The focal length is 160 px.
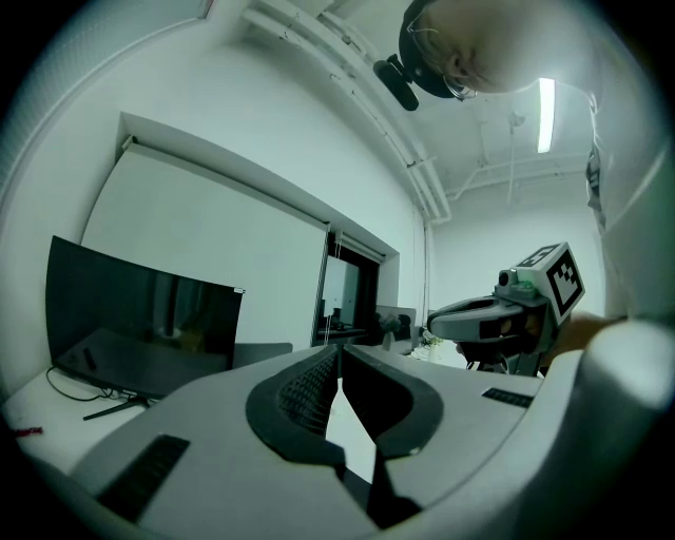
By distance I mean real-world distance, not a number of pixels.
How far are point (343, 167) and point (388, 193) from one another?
2.516ft

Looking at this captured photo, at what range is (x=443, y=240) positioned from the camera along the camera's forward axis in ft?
8.677

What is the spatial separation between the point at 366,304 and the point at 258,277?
47.72 inches

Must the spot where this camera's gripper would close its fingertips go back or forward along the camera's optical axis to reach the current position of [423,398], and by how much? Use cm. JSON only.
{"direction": "back", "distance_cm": 6.3}

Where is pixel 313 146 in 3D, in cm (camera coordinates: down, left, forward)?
(-86.1, 15.6, 94.0)

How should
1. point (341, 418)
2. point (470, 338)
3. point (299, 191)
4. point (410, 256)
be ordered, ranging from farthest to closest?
point (410, 256) > point (299, 191) > point (341, 418) > point (470, 338)

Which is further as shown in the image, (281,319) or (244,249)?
(281,319)

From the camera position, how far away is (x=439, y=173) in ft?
7.924

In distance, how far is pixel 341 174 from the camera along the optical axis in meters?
1.114

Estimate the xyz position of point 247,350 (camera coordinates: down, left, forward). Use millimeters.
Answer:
(308, 337, 521)

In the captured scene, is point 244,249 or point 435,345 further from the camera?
point 435,345

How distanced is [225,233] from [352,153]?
1.260 metres

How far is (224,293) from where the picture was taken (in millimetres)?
382

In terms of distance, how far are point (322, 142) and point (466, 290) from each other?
2.890 metres

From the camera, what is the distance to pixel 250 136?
63.0cm

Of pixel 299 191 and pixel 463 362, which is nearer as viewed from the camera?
pixel 299 191

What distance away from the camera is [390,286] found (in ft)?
5.489

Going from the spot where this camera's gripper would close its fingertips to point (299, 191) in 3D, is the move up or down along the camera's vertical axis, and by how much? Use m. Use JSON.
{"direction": "up", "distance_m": 0.512}

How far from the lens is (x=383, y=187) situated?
5.251 ft

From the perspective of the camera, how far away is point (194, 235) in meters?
0.594

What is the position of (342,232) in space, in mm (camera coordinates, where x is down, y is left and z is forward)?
(-314, -51, 1323)

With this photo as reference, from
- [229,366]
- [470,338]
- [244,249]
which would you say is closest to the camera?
[470,338]

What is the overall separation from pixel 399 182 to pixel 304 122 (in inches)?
61.47

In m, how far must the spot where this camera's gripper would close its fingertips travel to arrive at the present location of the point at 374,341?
0.905

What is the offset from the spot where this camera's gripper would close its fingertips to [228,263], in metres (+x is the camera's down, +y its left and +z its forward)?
(-0.086, 0.545, 0.597)

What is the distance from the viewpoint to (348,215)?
1120 millimetres

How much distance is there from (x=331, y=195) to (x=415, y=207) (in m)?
1.983
